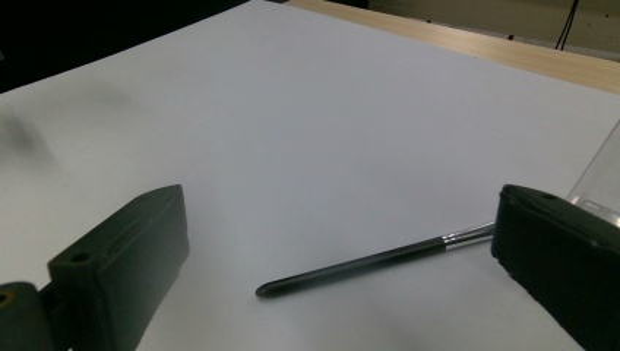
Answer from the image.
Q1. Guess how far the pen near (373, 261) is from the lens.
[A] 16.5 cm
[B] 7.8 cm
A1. A

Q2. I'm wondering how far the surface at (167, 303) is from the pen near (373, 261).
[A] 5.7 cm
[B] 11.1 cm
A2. B

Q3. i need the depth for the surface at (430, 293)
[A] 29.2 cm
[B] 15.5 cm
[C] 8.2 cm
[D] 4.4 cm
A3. B

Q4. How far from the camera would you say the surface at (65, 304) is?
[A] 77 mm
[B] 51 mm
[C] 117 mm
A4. B

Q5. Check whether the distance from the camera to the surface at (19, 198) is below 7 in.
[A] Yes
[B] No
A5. B

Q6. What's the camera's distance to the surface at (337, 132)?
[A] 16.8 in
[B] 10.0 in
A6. B

